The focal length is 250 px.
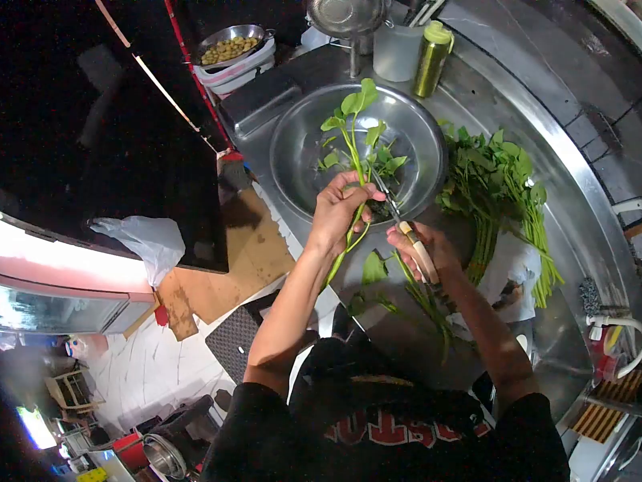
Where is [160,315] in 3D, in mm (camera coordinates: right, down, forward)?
(-1116, 497, 1370)

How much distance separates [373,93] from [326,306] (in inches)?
44.99

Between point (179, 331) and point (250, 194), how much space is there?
39.06 inches

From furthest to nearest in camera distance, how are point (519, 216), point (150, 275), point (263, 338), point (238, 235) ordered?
point (238, 235)
point (150, 275)
point (519, 216)
point (263, 338)

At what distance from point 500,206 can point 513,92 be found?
0.32m

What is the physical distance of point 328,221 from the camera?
31.9 cm

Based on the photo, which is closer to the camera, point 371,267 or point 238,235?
point 371,267

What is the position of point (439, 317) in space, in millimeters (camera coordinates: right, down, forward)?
(259, 171, 482)

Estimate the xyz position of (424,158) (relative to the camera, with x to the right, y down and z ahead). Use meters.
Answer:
(0.236, -0.193, 0.511)

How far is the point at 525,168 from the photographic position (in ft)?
1.63

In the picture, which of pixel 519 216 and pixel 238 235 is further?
pixel 238 235

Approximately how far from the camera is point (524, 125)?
1.360 ft

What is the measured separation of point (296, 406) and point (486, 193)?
0.67 metres

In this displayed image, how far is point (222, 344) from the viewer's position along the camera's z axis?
2.840 ft

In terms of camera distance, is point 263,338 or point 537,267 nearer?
point 263,338

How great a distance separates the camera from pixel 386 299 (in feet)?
1.69

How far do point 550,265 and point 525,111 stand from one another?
1.389 ft

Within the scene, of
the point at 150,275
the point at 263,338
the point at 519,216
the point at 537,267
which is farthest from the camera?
the point at 150,275

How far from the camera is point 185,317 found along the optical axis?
1354 mm

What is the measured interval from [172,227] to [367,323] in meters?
0.77

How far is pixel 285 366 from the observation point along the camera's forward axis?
0.34 metres

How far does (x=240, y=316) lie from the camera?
0.90 m

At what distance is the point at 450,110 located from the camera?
0.61m
